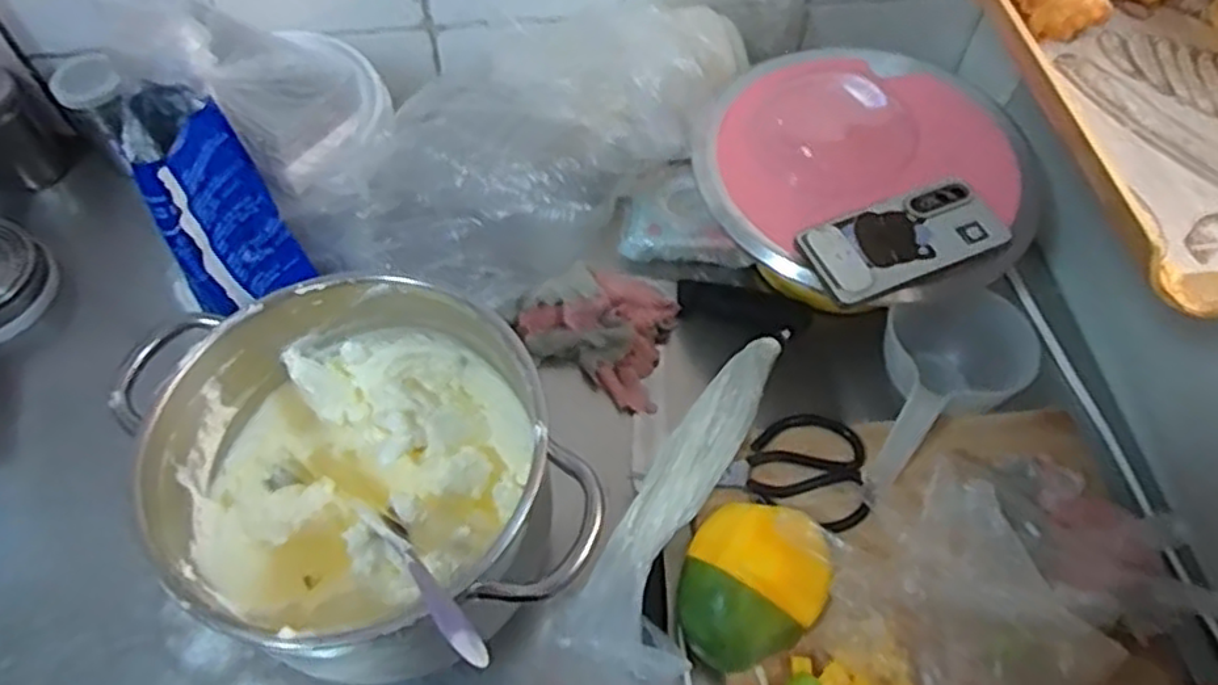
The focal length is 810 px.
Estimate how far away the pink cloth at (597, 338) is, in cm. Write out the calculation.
Edge pixels: (513, 318), (655, 408)
Real size parallel to the image plane: about 15.2 cm
Size in the image = sqrt((655 - 513)^2 + (408 - 318)^2) = 168 px
Distance from the camera = focal length * real size / size in the image = 810 * 15.2 / 168 = 73.3 cm
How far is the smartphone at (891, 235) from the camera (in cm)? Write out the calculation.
Edge pixels: (815, 273), (991, 209)
Real size parallel to the image plane: about 15.1 cm
Size in the image = sqrt((991 - 815)^2 + (273 - 209)^2) = 187 px
Distance from the camera = focal length * real size / size in the image = 810 * 15.1 / 187 = 65.4 cm
